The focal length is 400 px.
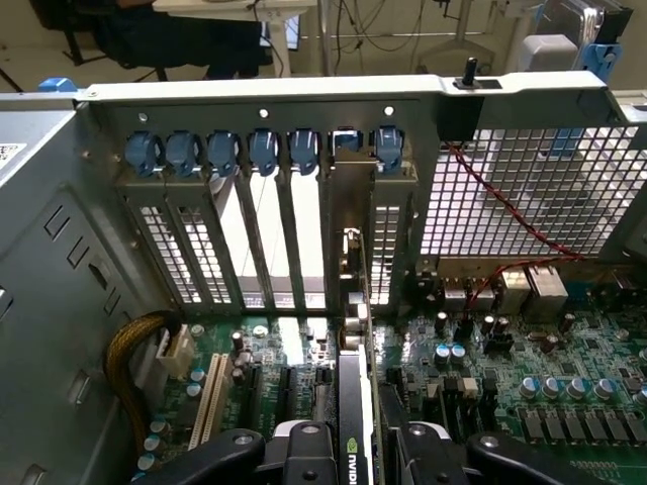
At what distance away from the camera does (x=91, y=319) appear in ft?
0.60

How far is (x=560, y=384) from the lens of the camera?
8.92 inches

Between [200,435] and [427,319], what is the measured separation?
153 millimetres

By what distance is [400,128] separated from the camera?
0.19 m

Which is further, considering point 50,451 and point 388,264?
point 388,264

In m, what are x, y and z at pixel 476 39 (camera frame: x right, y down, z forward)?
(1.083, -1.461, 2.773)

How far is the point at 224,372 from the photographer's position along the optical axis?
0.23 m

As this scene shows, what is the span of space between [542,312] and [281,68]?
5.586 ft

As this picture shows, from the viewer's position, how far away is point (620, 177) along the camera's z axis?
20.7cm

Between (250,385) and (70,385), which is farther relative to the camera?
(250,385)

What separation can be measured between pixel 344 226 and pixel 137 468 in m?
0.16

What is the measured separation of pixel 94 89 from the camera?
17.7 cm

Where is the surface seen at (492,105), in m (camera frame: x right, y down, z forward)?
(0.074, -0.061, 0.171)

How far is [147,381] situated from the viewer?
22.3 cm

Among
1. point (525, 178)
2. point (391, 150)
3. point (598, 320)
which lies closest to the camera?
point (391, 150)

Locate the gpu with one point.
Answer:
(354, 425)

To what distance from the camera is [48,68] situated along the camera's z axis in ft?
9.80

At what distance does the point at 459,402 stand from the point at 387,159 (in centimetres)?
13.3
